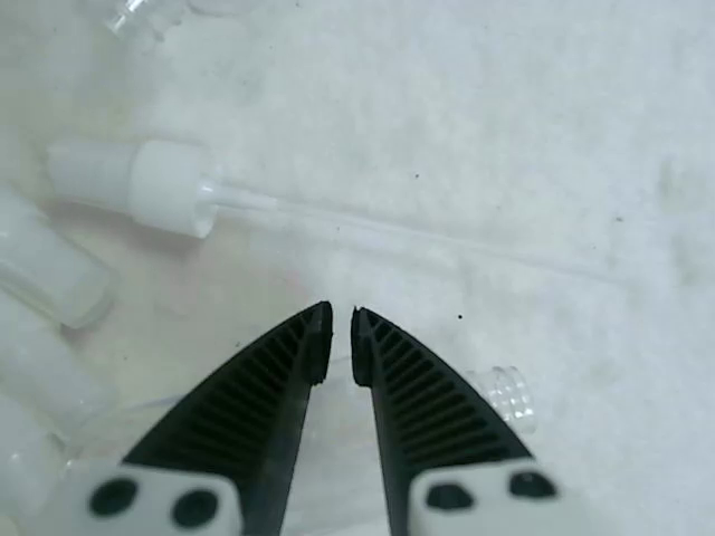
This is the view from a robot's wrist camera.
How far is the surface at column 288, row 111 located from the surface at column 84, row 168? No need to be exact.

6 centimetres

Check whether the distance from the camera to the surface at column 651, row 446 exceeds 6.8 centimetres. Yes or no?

Yes

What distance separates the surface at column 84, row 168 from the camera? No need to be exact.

15 centimetres

